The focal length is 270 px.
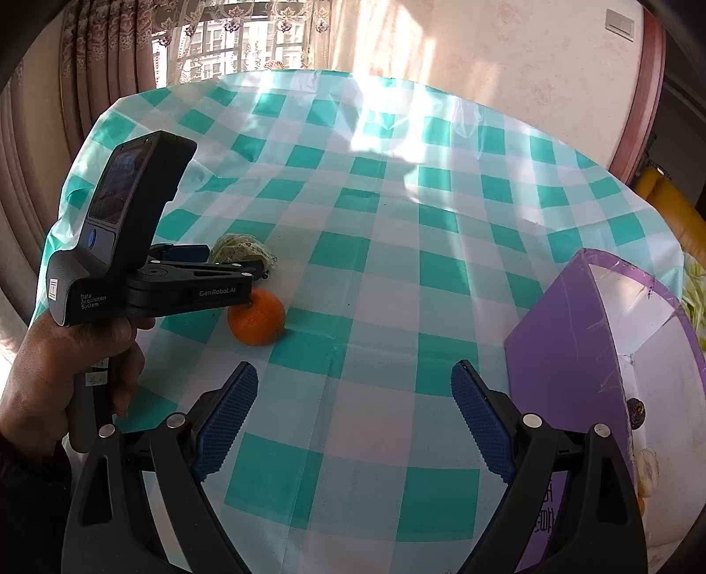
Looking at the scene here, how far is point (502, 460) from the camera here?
61 mm

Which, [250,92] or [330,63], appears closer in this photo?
[250,92]

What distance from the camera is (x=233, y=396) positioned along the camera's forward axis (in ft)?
0.282

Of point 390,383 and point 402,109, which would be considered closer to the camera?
point 390,383

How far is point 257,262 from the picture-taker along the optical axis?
0.230 m

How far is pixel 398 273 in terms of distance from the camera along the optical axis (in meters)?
0.271

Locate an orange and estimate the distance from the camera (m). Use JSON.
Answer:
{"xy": [257, 319], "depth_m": 0.182}

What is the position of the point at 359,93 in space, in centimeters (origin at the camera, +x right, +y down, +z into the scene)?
(0.9, -37.4, 41.1)

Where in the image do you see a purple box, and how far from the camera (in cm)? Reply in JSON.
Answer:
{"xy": [561, 336], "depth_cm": 14.1}

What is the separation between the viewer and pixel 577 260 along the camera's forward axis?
5.48 inches

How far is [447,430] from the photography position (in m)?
0.171

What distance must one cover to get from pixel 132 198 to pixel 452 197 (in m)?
0.414

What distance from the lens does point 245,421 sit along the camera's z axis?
161 millimetres

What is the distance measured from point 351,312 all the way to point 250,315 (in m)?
0.087

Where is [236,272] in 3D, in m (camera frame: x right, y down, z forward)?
(-0.079, -0.014, 0.169)

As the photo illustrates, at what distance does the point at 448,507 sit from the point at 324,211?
1.099ft

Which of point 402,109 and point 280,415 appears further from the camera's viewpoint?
point 402,109

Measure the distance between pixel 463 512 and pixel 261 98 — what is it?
66.5 centimetres

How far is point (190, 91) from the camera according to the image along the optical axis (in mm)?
331
